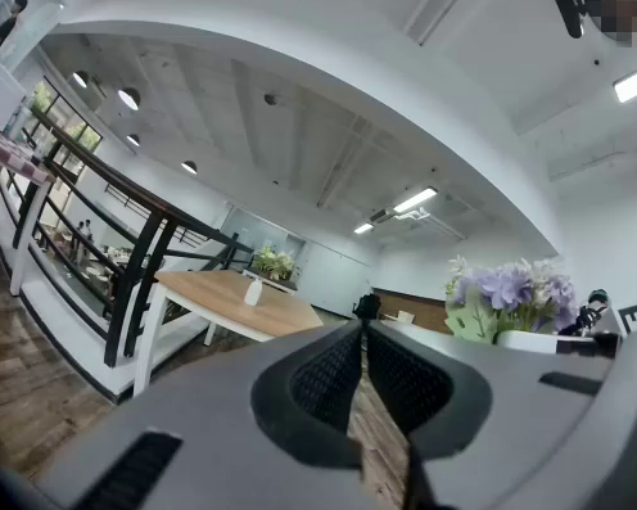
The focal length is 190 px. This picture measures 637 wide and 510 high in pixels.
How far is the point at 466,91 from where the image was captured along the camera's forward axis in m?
1.07

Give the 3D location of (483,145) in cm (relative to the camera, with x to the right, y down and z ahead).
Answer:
(134.7, -88.8, 108.2)

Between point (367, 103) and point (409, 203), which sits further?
point (409, 203)

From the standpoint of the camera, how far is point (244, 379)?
6.1 centimetres

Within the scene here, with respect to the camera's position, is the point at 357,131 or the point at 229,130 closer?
the point at 357,131

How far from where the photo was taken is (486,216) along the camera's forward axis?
263.2 centimetres

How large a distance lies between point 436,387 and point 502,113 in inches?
104.79

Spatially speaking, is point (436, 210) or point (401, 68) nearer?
point (401, 68)

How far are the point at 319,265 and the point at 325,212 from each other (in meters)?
1.67

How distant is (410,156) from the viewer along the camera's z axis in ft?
8.38

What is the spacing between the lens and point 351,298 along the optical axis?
6081 millimetres

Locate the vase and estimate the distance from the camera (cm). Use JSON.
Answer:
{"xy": [252, 289], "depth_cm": 92.6}

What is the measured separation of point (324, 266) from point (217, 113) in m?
4.84

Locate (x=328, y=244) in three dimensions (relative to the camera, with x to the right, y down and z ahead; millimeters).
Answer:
(292, -315, 6020)

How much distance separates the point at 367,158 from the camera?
10.210 ft

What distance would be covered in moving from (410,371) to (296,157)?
4530 millimetres

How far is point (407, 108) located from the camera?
3.174 ft

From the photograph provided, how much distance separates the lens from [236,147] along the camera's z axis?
4.37m
